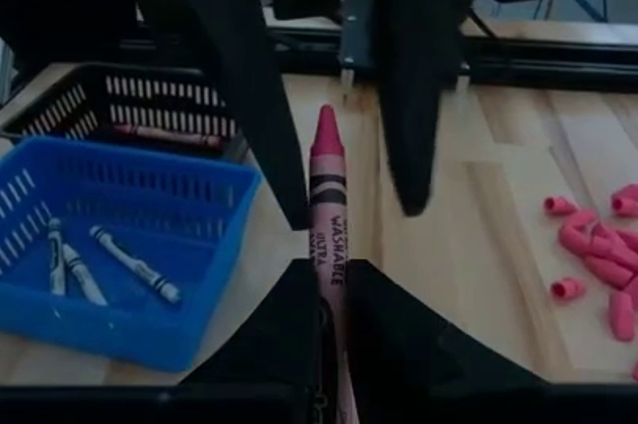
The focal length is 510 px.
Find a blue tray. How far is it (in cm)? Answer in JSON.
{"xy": [170, 200], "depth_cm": 31.2}
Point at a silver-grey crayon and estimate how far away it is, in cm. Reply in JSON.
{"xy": [165, 291], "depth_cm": 28.2}
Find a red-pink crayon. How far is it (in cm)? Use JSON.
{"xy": [327, 168], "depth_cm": 11.1}
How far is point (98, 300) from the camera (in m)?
0.276
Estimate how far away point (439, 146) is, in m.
0.410
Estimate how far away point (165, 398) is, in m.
0.035
